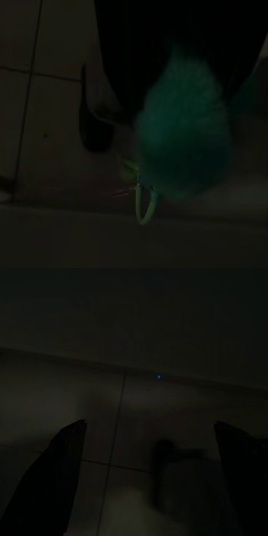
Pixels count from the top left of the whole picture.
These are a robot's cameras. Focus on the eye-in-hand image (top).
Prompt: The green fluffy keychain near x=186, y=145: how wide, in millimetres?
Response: 25 mm

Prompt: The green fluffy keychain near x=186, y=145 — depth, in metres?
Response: 0.072 m

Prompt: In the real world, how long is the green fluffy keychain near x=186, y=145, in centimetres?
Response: 3.5 cm

